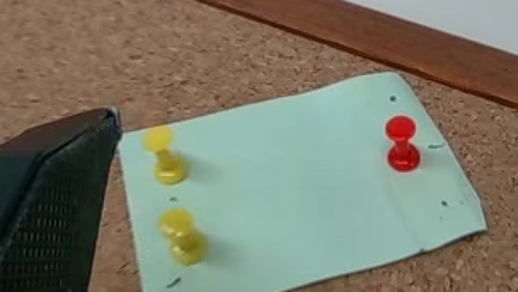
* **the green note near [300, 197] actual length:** 8 centimetres
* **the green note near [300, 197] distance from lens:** 15 centimetres
